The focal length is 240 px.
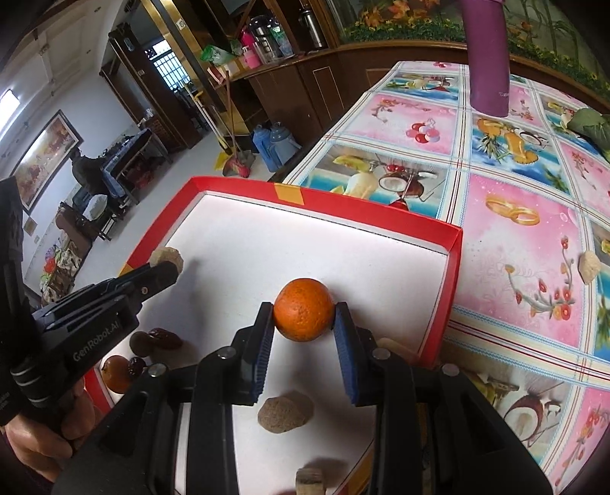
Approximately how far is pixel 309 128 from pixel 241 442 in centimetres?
154.4

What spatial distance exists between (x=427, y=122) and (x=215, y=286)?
0.29 metres

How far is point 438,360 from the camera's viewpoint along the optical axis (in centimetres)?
10.3

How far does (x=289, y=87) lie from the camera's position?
1.13 m

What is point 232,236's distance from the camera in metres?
0.20

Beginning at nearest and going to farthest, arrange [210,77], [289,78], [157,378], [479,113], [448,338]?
[157,378] < [448,338] < [479,113] < [289,78] < [210,77]

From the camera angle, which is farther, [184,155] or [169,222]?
[184,155]

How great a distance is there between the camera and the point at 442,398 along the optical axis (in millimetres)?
54

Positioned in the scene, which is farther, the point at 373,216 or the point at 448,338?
the point at 373,216

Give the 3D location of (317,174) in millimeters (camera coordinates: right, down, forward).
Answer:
(15, -73, 213)

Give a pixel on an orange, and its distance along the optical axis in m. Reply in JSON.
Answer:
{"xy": [303, 309], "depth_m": 0.107}

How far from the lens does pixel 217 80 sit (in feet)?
4.39

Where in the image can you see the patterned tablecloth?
(515, 236)

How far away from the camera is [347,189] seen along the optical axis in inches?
7.69

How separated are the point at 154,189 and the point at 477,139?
3.36m

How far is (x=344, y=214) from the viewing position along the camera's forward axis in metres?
0.16

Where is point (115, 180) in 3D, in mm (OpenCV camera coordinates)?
(-2453, -929, 2247)

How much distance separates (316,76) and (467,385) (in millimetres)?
1409

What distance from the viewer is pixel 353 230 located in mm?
160
